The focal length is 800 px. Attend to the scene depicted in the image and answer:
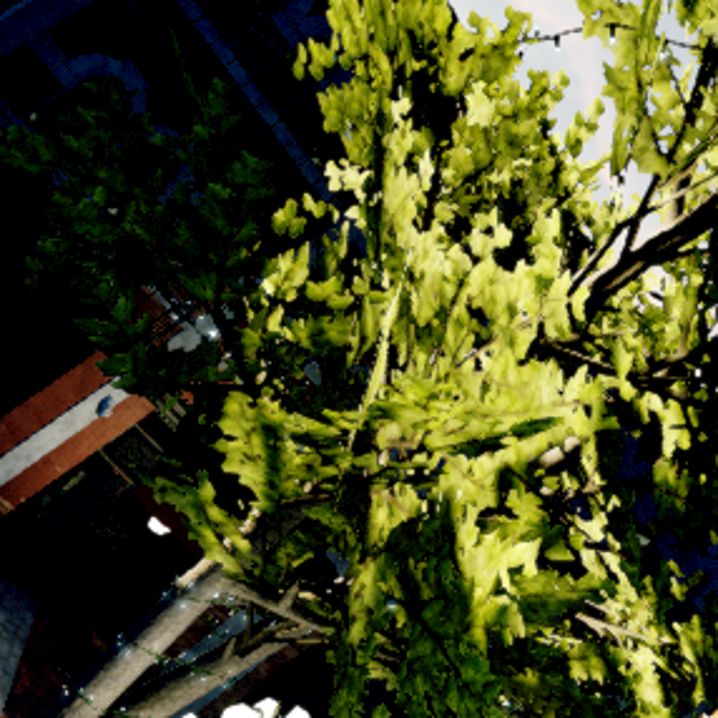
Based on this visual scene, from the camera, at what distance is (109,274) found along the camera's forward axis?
4682mm

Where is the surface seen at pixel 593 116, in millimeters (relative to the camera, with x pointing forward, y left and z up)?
(7424, -2287, 2362)

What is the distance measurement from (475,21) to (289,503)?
435cm

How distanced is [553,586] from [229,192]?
375cm

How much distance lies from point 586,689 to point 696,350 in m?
5.98

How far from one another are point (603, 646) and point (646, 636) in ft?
8.90

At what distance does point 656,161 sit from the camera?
5764 millimetres

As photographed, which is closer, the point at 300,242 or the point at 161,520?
the point at 161,520

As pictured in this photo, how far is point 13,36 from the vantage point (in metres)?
10.1

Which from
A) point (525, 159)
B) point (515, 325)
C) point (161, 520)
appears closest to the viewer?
point (515, 325)

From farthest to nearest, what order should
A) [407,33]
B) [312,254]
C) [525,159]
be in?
[312,254], [525,159], [407,33]

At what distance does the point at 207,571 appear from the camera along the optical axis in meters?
7.41

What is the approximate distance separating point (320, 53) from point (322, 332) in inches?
83.9

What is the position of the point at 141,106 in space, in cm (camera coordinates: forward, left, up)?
(1064, 253, 314)

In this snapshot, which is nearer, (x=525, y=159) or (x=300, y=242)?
(x=525, y=159)

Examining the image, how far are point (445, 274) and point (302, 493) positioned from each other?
2.14 meters

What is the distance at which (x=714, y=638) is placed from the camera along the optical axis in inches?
355

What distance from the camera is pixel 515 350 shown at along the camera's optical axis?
4.56 m

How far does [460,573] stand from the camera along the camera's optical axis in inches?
195

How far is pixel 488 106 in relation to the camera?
7.86 m

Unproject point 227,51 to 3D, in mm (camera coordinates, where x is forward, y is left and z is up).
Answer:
(10499, 1525, 3855)

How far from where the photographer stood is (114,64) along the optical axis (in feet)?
34.3
